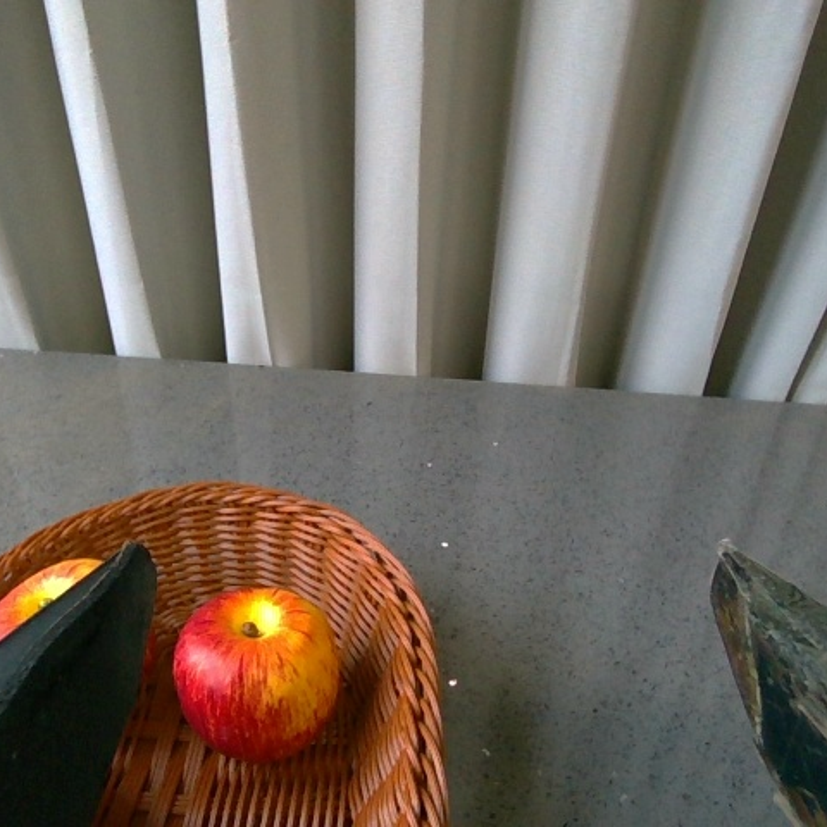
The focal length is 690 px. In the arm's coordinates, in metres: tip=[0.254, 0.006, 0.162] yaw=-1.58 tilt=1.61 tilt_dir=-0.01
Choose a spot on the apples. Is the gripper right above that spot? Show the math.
Apples: pixel (257, 674)
Spot straight below the gripper: below the image
Offset right in the image ≈ -0.048 m
Offset up in the image ≈ 0.122 m
Image right, in the arm's axes = (cos(yaw), sin(yaw)) = (cos(-1.58), sin(-1.58)) = (-0.009, -1.000)
Image up, in the arm's axes = (-sin(yaw), cos(yaw)) = (1.000, -0.009)
Move = offset right * image right + offset up * image up = -0.048 * (-0.009, -1.000) + 0.122 * (1.000, -0.009) = (0.122, 0.047) m
Goal = tip + move = (0.254, 0.006) + (0.122, 0.047) = (0.376, 0.053) m
Distance to move = sqrt(0.122^2 + 0.047^2) = 0.131 m
Lined up (within 0.02 m)? 0.131 >= 0.02, so no
